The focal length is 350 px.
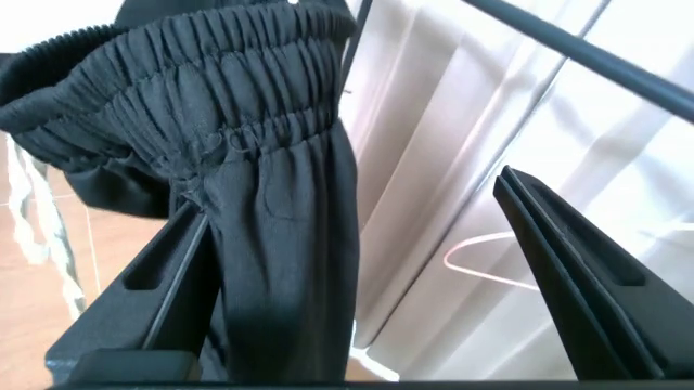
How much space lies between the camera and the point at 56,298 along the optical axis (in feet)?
3.657

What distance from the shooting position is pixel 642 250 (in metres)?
0.567

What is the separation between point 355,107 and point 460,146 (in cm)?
40.2

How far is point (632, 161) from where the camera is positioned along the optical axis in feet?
1.790

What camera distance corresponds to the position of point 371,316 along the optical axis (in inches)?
50.24

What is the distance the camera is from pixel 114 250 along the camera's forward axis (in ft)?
4.266

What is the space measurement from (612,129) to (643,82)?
0.709 ft

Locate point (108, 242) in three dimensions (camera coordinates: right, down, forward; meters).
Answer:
(-0.888, 0.170, 1.313)

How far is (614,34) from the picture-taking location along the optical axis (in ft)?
1.740

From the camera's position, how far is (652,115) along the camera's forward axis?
0.517 m

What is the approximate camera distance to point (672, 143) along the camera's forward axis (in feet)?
1.653

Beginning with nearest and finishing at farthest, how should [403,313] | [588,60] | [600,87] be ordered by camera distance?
1. [588,60]
2. [600,87]
3. [403,313]

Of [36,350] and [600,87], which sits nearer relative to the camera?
[600,87]

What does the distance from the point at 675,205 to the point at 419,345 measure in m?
0.833

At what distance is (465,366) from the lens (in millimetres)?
964

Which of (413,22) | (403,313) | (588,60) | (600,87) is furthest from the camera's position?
(403,313)

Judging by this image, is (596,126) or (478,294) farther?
(478,294)

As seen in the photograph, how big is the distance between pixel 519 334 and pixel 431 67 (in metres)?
0.681

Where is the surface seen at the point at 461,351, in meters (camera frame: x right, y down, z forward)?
(0.319, 0.417, 0.934)

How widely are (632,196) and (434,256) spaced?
49.9cm

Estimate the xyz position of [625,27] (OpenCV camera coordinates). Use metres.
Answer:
(0.428, -0.258, 0.518)

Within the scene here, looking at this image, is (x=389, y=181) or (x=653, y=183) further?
(x=389, y=181)

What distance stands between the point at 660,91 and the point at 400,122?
64.5 centimetres
